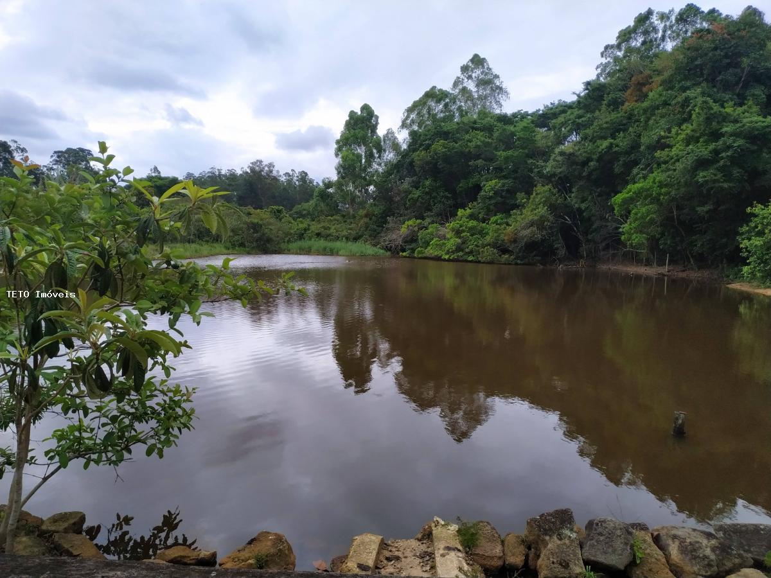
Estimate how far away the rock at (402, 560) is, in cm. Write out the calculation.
Opposite edges: (378, 556), (434, 560)
Real size ~ 28.5 cm
Apparent size = sqrt((434 - 378)**2 + (560 - 556)**2) = 56 px
Focal length ~ 440 px
Distance = focal length * real size / apparent size = 440 * 28.5 / 56 = 223.9 cm
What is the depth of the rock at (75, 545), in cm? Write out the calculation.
Opposite edges: (53, 535), (105, 558)
Real size ~ 28.2 cm
Apparent size = sqrt((105 - 53)**2 + (558 - 535)**2) = 57 px
Distance = focal length * real size / apparent size = 440 * 28.2 / 57 = 217.7 cm
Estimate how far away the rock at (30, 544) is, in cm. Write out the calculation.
Opposite edges: (13, 549), (49, 550)
Real size ~ 16.9 cm
Apparent size = sqrt((49 - 13)**2 + (550 - 549)**2) = 36 px
Distance = focal length * real size / apparent size = 440 * 16.9 / 36 = 206.6 cm
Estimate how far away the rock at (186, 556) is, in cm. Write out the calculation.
Opposite edges: (156, 554), (217, 561)
Real size ~ 31.2 cm
Apparent size = sqrt((217 - 156)**2 + (561 - 554)**2) = 61 px
Distance = focal length * real size / apparent size = 440 * 31.2 / 61 = 225.0 cm
